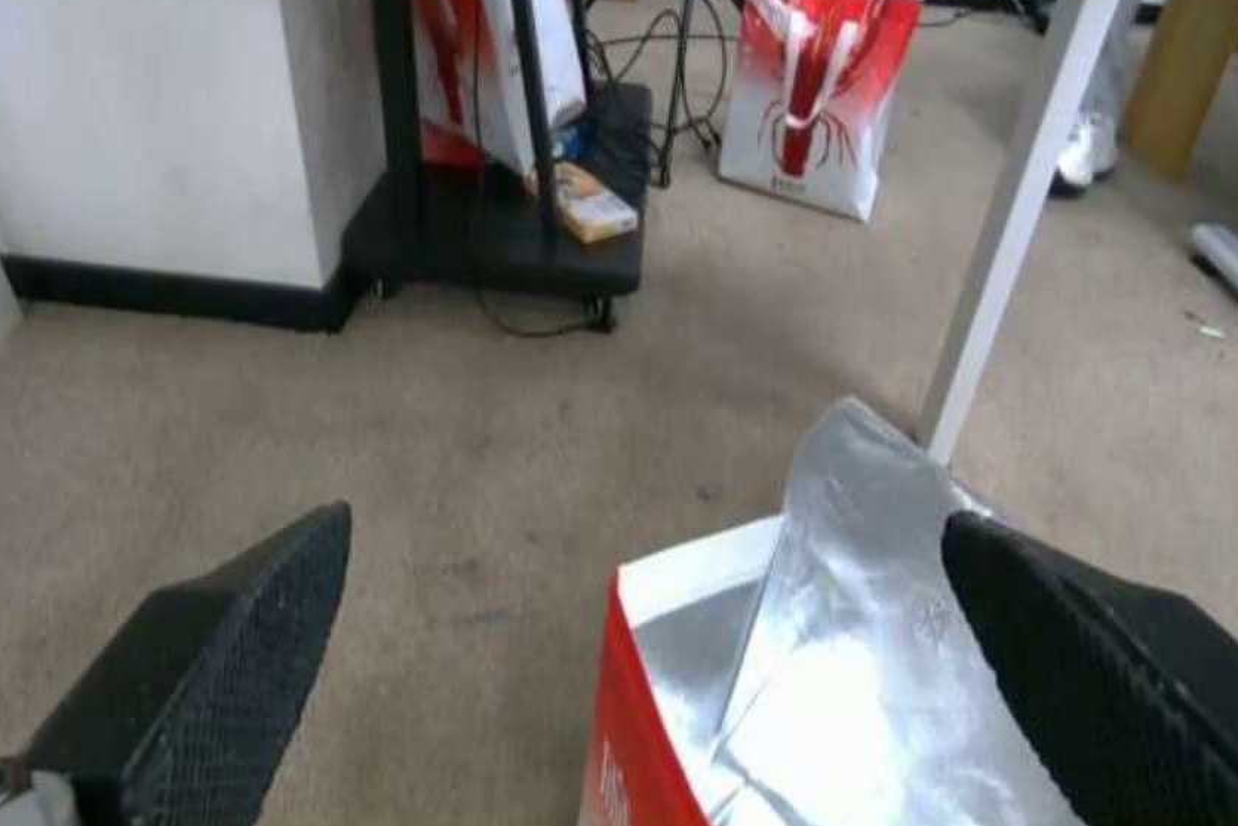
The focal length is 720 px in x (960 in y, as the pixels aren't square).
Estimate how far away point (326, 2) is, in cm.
90.8
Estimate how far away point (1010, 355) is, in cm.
105.9
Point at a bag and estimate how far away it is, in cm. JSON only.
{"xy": [829, 22], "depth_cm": 119.9}
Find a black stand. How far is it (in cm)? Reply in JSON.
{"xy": [433, 223], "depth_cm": 105.1}
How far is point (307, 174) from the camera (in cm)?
89.9
